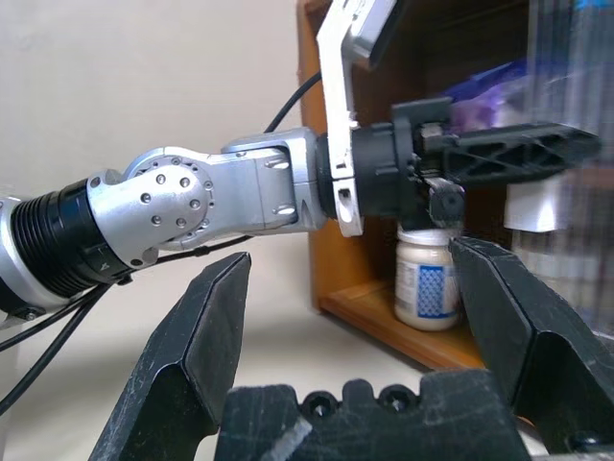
Along the viewing direction, how far away is point (548, 215)?
The depth of point (548, 215) is 181 millimetres.
Estimate depth: point (352, 177).
Along the camera's viewing axis, point (352, 177) is 181 millimetres out.
Depth of point (381, 294) minus depth of point (66, 241)?
The additional distance from the camera to point (381, 294), beyond point (66, 241), is 191 millimetres.
Who's closer to the camera, point (438, 153) or point (540, 314)?
Measured from the camera, the closer of point (438, 153) and point (540, 314) is point (540, 314).
Tell me the distance from the viewpoint to point (243, 288).
Point (243, 288) sits 103 millimetres from the camera.
Let me check the distance from point (243, 288) to point (540, 314).
The real-world distance between point (243, 288) and point (540, 314) is approximately 69 millimetres.
